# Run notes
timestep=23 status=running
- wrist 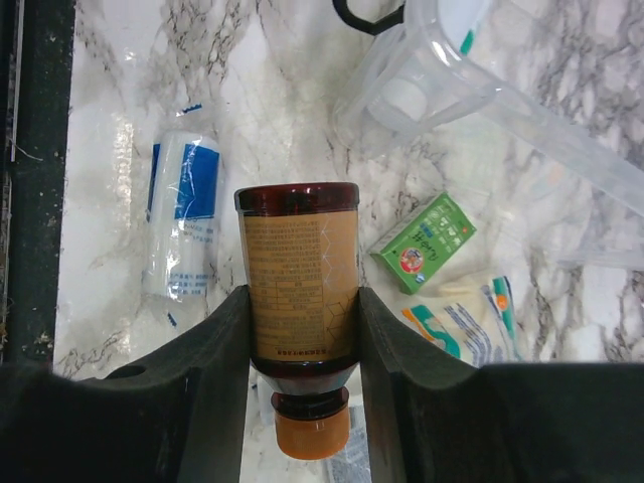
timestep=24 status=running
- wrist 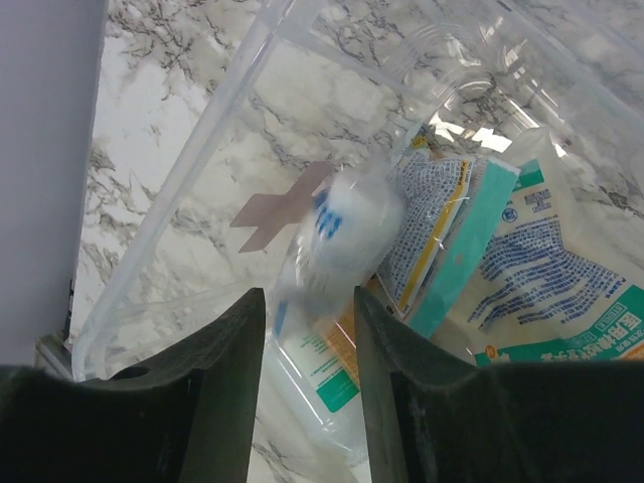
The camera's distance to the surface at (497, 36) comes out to 17.8 centimetres.
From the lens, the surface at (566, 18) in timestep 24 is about 16.3 centimetres away.
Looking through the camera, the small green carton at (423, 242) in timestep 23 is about 23.3 centimetres away.
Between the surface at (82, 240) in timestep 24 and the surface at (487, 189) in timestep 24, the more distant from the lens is the surface at (82, 240) in timestep 24.
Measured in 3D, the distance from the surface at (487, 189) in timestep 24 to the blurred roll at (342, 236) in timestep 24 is 5.7 centimetres.
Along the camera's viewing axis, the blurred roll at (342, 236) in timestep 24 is 16.0 centimetres out.
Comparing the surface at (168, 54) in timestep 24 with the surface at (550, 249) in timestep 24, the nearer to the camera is the surface at (550, 249) in timestep 24.
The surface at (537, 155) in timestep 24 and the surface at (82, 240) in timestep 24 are 40.7 centimetres apart.
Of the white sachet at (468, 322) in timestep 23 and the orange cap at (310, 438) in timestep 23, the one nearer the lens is the orange cap.
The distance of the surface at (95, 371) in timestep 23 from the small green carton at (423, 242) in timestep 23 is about 19.6 centimetres.
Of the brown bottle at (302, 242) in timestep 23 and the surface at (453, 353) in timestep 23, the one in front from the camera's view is the brown bottle at (302, 242) in timestep 23.
